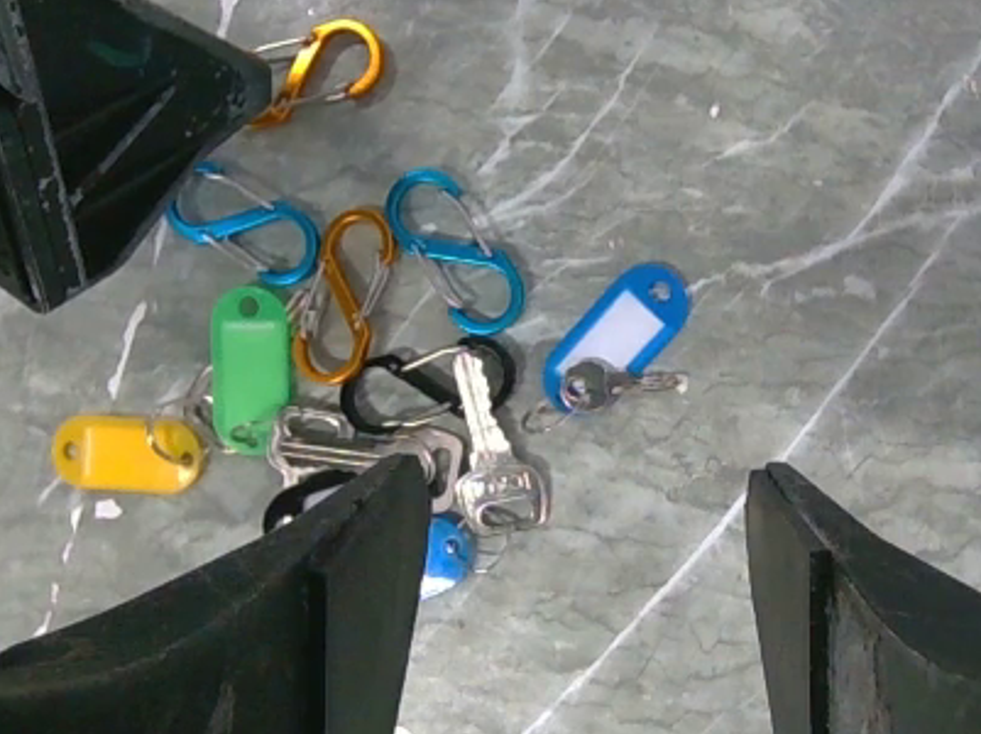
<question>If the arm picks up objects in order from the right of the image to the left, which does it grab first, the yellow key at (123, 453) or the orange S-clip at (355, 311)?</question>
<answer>the orange S-clip</answer>
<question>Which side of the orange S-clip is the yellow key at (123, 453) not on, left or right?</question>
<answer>right</answer>
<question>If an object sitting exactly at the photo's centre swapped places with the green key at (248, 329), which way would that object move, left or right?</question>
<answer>left</answer>
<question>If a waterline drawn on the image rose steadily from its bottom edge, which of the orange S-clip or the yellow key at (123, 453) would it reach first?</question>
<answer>the yellow key</answer>
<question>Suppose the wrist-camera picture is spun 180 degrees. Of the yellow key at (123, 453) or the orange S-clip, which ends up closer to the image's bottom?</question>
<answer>the orange S-clip</answer>
